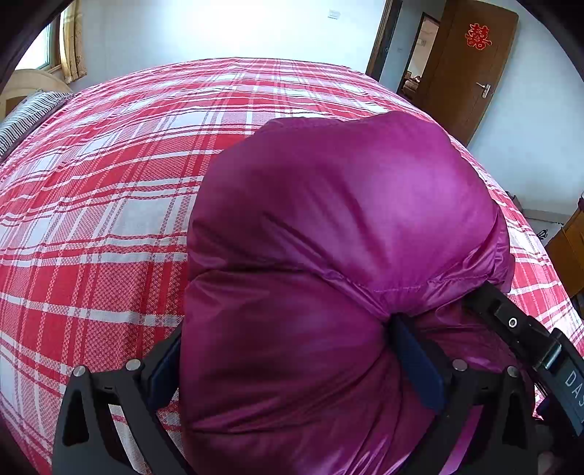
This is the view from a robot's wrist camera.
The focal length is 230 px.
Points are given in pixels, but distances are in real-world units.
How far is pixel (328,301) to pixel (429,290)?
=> 5.8 centimetres
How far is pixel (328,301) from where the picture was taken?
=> 8.6 centimetres
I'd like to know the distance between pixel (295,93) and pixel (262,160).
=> 36.5 centimetres
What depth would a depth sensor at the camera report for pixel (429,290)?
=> 9.9 centimetres
